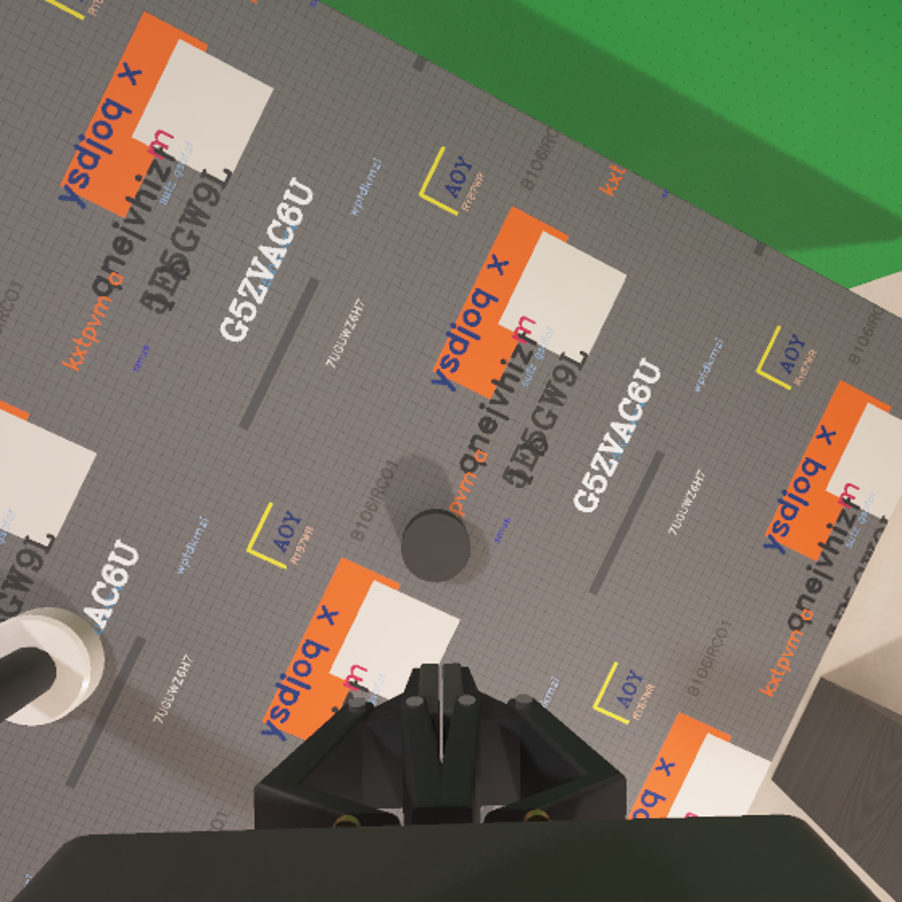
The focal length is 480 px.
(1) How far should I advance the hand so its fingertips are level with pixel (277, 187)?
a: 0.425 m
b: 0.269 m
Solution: b: 0.269 m
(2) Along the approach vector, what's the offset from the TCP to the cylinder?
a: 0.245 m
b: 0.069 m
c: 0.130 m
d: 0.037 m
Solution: a: 0.245 m
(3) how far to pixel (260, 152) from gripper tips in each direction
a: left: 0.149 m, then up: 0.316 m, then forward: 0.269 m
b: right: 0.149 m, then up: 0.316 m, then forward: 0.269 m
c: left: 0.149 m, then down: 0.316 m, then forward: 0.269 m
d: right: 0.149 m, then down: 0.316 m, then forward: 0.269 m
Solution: a: left: 0.149 m, then up: 0.316 m, then forward: 0.269 m
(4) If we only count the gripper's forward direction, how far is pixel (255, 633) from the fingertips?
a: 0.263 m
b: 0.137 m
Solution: a: 0.263 m
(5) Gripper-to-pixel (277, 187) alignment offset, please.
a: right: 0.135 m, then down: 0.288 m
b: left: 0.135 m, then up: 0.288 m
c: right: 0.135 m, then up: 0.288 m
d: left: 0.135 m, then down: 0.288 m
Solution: b: left: 0.135 m, then up: 0.288 m
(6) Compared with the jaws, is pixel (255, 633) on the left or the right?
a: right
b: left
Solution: b: left
